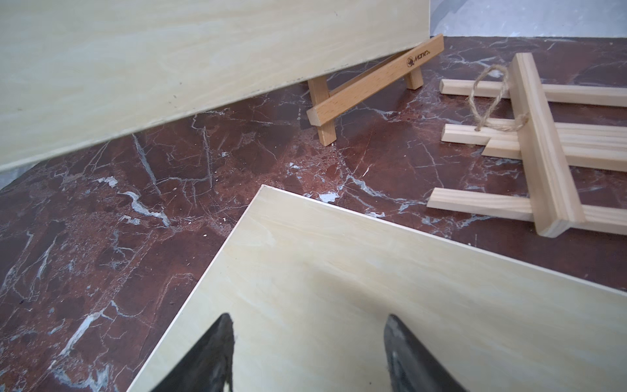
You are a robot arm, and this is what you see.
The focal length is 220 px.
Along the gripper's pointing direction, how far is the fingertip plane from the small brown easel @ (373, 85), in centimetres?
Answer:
21.9 centimetres
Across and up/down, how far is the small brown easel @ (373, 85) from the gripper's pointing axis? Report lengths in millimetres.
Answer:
right by 75 millimetres; up by 82 millimetres
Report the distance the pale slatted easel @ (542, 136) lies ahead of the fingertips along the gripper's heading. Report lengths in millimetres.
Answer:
128 millimetres
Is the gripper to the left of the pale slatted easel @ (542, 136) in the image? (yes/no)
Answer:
yes
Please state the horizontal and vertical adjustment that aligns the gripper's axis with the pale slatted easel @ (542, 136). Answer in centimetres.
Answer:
right by 20.0 centimetres; up by 4.8 centimetres
